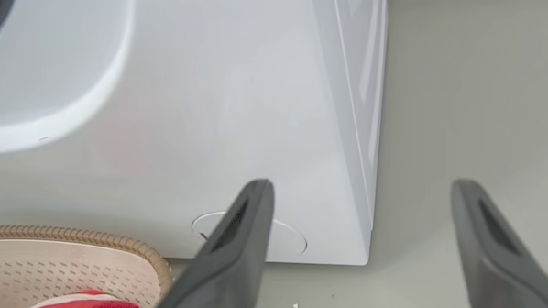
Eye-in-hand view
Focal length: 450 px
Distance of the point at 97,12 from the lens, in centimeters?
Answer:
I'd estimate 28.9cm.
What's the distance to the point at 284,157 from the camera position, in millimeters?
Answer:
Depth: 337mm.
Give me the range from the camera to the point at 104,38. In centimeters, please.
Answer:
The point at 104,38 sits about 30.3cm away.
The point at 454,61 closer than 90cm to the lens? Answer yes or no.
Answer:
Yes
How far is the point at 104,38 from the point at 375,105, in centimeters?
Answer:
I get 33.8cm.
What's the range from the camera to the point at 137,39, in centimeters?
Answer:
Estimated at 27.3cm.
